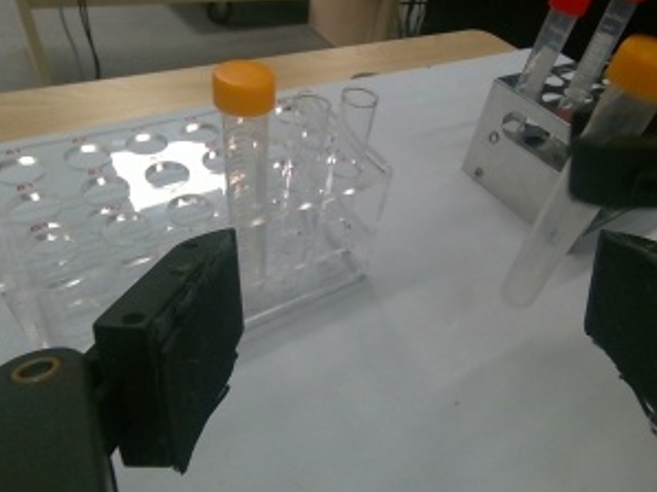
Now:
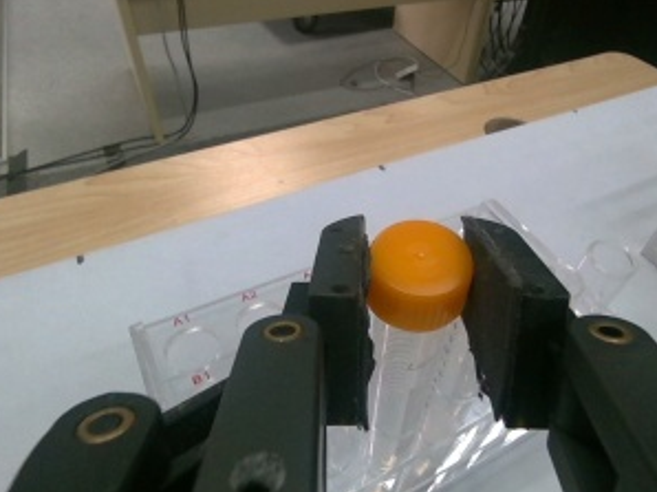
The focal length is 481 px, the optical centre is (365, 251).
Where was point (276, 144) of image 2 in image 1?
[152, 82]
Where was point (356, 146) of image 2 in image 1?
hidden
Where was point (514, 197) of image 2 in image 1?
hidden
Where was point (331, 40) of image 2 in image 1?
[246, 32]
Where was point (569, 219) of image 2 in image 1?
[407, 143]
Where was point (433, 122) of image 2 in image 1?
[304, 73]
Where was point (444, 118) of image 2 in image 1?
[315, 70]
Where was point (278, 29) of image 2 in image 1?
[190, 18]
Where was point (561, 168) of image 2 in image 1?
[407, 107]
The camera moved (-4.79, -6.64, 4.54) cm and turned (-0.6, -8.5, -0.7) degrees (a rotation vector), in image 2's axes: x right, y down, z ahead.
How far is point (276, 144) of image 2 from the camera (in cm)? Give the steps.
Match in image 1: (152, 82)
Lens distortion: small
Corrected for the turn = (152, 82) rotated by (0.6, 8.5, 0.7) degrees = (234, 83)
Parallax in y = 83 - 144 = -61 px
Pixels from centre = 83 - 251 = -168 px
Depth = (focal length * move down - pixels from centre * move ahead) / parallax = (481 * (-6.64) - (-168) * 4.54) / (-61) = (-3193.84 - (-762.72)) / (-61) = -2431.12 / (-61) = 39.9 cm
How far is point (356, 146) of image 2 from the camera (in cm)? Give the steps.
Match in image 1: hidden, so can't triangulate
Depth by eye ≈ 39.8 cm
